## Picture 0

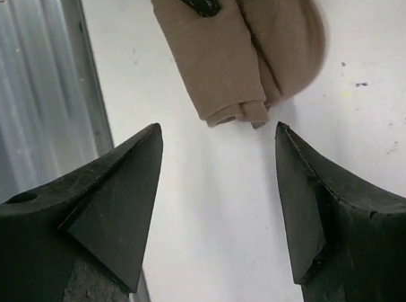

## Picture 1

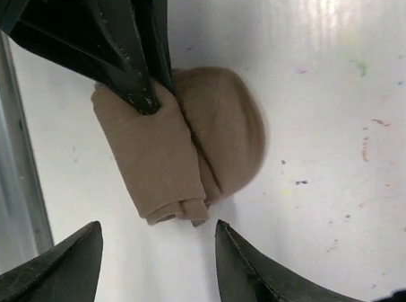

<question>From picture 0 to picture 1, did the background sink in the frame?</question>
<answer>yes</answer>
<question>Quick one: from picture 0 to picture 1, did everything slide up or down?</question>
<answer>down</answer>
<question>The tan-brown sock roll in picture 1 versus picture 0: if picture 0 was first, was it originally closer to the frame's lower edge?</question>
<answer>no</answer>
